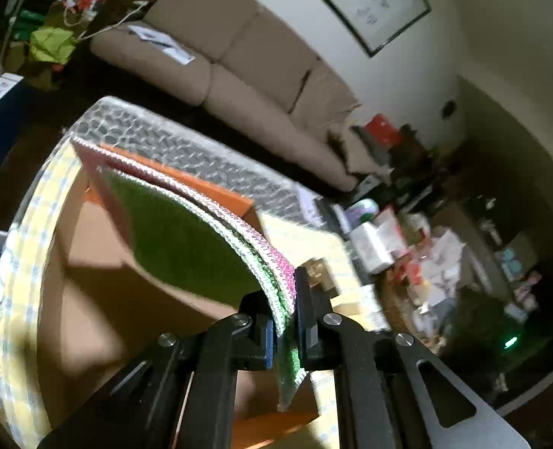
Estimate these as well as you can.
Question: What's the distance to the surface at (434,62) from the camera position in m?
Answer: 1.64 m

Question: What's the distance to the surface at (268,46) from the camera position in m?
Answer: 1.19 m

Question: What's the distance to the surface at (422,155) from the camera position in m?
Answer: 2.24 m

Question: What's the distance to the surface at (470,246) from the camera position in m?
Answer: 1.55 m

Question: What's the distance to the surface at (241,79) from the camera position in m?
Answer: 1.25 m

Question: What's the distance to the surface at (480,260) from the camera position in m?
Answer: 1.46 m

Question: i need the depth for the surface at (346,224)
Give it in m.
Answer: 0.85 m

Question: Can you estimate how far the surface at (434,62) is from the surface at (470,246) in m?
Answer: 1.96 m

